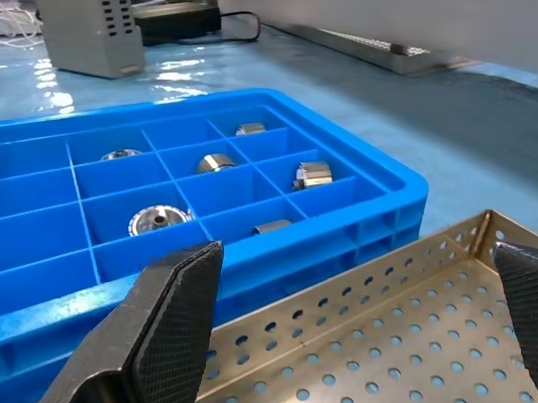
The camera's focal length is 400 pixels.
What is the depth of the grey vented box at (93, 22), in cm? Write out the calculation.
True size ≈ 13.1 cm
Edges: (44, 34), (131, 14)
Apparent size = √((131 - 44)² + (34 - 14)²) = 89 px
Distance = focal length · true size / apparent size = 400 · 13.1 / 89 = 58.9 cm
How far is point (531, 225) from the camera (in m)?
0.302
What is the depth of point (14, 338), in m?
0.137
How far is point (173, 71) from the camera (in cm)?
61.4
